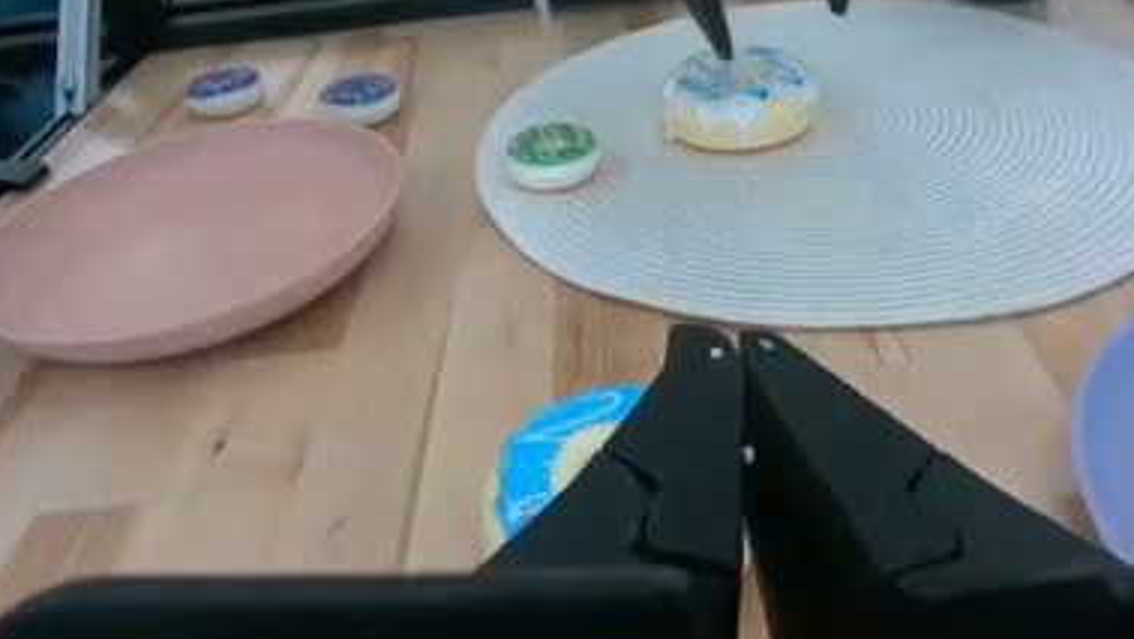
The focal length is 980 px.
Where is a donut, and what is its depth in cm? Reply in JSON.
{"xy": [742, 103], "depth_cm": 50.1}
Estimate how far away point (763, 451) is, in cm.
8.5
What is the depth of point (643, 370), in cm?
36.4
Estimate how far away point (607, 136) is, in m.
0.533
